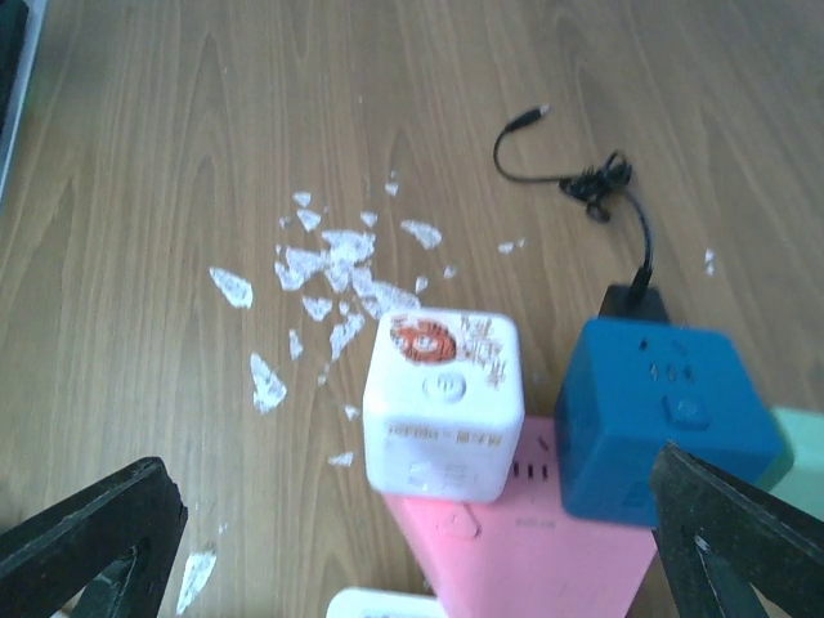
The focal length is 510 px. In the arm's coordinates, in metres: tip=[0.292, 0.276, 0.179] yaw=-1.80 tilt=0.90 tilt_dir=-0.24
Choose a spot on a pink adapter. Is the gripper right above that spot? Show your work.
Pink adapter: pixel (510, 556)
Spot straight below the gripper: (414, 517)
Offset right in the picture ≈ 0.037 m
Offset up in the picture ≈ -0.014 m
Picture right, in the arm's axes = (cos(yaw), sin(yaw)) = (cos(-1.80), sin(-1.80)) = (-0.227, -0.974)
Picture up, in the arm's axes = (-sin(yaw), cos(yaw)) = (0.974, -0.227)
Move = offset right × picture right + offset up × picture up = 0.037 × (-0.227, -0.974) + (-0.014) × (0.974, -0.227) = (-0.022, -0.033) m
Goal = tip + move = (0.292, 0.276) + (-0.022, -0.033) = (0.270, 0.243) m
Length of the move = √((-0.022)² + (-0.033)²) = 0.040 m
Lined up (within 0.02 m)? 0.040 ≥ 0.02, so no
